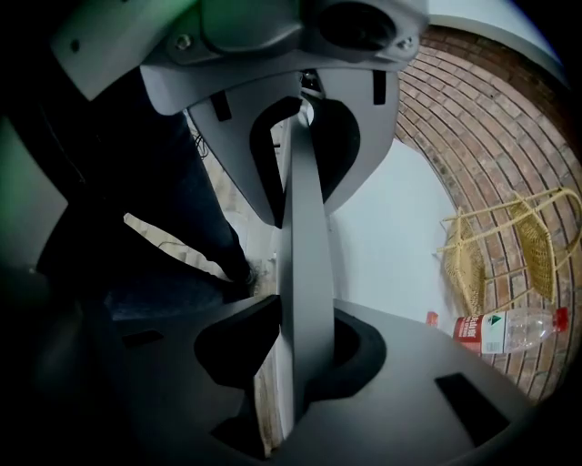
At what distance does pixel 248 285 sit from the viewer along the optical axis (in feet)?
2.959

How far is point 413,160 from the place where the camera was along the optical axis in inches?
15.71

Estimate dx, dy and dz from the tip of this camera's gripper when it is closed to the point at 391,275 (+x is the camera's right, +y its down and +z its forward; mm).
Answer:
(167, 19, 81)

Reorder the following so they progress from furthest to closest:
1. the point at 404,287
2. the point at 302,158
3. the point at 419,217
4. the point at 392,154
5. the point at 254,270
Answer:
the point at 254,270 → the point at 392,154 → the point at 419,217 → the point at 404,287 → the point at 302,158

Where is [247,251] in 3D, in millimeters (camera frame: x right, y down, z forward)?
(-325, 158, 984)

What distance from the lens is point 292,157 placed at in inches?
3.46

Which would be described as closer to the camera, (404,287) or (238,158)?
(238,158)

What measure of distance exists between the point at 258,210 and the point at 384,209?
0.817 ft

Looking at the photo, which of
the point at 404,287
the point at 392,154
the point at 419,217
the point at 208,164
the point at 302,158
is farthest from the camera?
the point at 208,164

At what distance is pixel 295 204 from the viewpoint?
0.242 feet

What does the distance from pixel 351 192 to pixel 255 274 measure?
95.8 centimetres

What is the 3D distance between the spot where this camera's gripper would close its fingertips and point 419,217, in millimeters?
354

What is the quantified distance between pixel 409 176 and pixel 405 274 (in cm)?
32.4

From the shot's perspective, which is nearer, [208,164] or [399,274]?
[399,274]

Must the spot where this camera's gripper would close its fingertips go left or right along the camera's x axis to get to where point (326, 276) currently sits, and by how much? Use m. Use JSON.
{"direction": "right", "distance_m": 0.023}

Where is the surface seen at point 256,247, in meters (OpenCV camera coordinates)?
(-0.260, 0.126, 1.003)

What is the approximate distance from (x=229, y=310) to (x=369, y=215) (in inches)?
9.64

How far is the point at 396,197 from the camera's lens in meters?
0.265

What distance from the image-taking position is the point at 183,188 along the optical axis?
0.837 ft

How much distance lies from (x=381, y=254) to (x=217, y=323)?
23.1 centimetres

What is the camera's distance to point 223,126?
0.164 feet

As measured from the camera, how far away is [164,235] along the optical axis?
0.916m

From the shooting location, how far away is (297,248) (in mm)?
66

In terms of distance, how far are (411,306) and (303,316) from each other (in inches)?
9.66

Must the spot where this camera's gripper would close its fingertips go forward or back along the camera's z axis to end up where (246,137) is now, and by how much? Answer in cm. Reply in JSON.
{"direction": "back", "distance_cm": 5.0}

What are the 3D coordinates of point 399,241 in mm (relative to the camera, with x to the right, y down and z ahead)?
(198, 21, 215)

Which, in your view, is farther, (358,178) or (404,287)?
(404,287)
